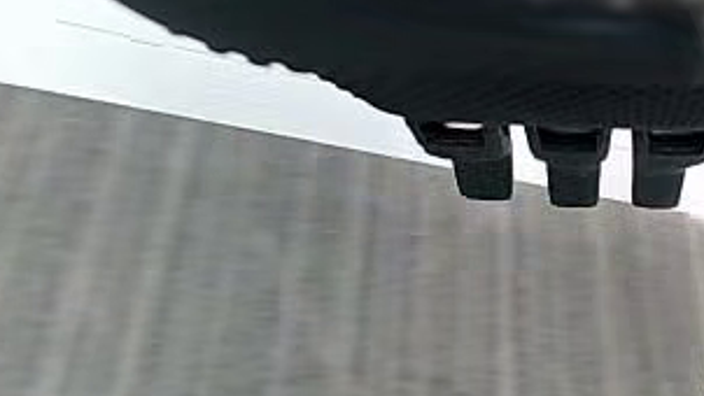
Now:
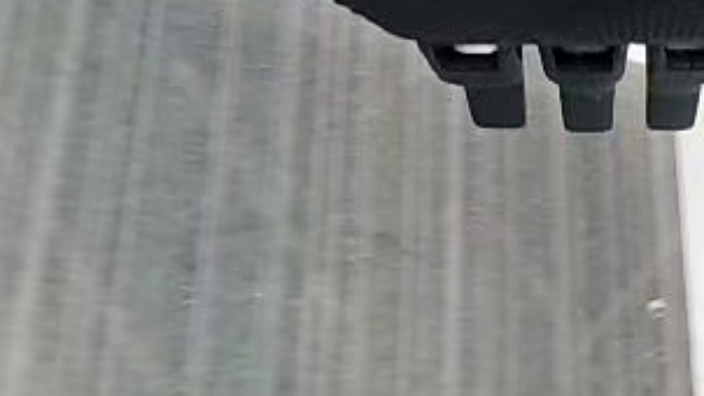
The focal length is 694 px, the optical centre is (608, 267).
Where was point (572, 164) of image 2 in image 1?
[618, 302]
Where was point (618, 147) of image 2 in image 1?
[664, 286]
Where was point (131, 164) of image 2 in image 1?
[211, 322]
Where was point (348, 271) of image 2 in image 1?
out of view
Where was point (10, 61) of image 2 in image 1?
[113, 239]
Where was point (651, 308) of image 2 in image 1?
out of view
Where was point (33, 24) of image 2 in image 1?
[136, 207]
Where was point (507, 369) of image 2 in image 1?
out of view
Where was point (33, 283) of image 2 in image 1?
out of view
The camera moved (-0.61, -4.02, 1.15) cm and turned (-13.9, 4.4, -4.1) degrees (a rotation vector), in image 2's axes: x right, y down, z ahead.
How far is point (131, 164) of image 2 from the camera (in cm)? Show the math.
In image 1: (211, 322)
Lens distortion: small
Without the rotation = (211, 322) rotated by (13.9, -4.4, 4.1) degrees = (133, 118)
Shift in y = 118 - 164 = -46 px
Pixels from centre = 118 - 267 = -149 px
Depth = (focal length * move down - pixels from centre * move ahead) / shift = (694 * (-4.02) - (-149) * 1.15) / (-46) = (-2789.88 - (-171.35)) / (-46) = -2618.53 / (-46) = 56.9 cm
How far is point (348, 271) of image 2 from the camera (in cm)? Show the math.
In image 1: out of view, so can't triangulate
Estimated depth: about 62.8 cm
